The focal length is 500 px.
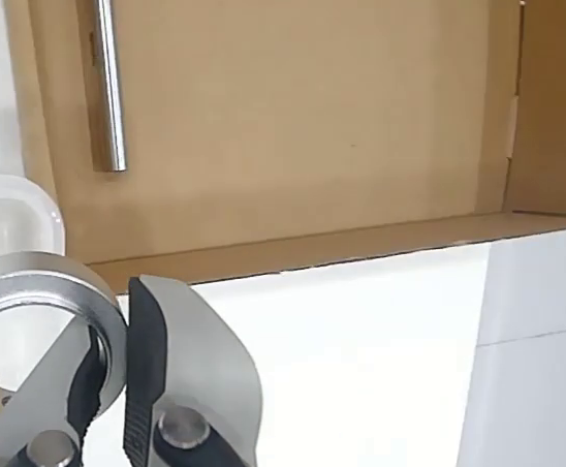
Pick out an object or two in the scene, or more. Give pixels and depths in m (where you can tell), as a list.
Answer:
- ring (19,276)
- rod (103,2): 0.243 m

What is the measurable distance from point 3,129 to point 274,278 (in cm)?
18.1

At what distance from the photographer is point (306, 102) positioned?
0.317m

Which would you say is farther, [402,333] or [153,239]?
[402,333]

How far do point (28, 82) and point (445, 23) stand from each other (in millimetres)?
277

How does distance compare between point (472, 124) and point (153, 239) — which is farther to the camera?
point (472, 124)

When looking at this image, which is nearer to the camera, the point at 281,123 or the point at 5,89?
the point at 5,89

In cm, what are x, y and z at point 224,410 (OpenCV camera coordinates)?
(-1.0, 3.4, 8.9)

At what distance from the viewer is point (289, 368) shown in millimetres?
331

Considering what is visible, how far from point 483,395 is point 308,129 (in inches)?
49.96

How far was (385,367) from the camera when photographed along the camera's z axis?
368mm

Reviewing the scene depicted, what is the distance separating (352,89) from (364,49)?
0.082 ft

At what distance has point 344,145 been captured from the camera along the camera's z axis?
0.333 m

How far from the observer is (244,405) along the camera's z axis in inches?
3.59

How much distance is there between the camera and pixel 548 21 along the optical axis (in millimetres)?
357

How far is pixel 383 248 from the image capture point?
0.961 feet

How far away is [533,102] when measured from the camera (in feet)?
1.200

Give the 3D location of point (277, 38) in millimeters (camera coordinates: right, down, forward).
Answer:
(-4, -106, 305)
